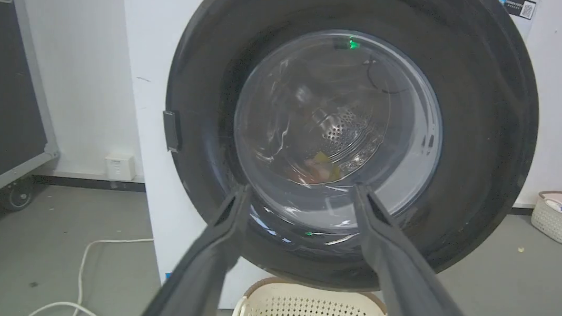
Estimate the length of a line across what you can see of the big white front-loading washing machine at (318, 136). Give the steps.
True size ≈ 58.1 cm
Endpoints: (142, 153), (537, 115)
Apparent size = √((537 − 142)² + (153 − 115)²) = 397 px
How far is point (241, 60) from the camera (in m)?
0.380
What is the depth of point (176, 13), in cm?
35.0
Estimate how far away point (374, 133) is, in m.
0.474
